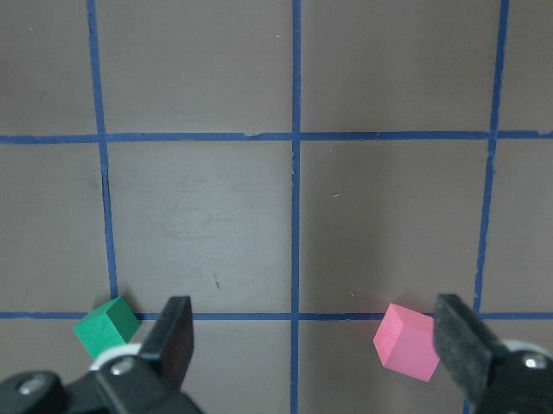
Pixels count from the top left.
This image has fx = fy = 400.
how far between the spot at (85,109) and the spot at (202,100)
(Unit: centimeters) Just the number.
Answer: 14.2
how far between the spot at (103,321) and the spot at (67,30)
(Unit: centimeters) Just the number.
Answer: 34.6
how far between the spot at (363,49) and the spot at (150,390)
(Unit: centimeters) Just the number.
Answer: 46.3
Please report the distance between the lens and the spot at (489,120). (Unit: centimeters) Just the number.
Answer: 48.7
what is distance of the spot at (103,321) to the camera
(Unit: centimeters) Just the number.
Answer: 48.0
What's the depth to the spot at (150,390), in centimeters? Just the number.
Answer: 8.7
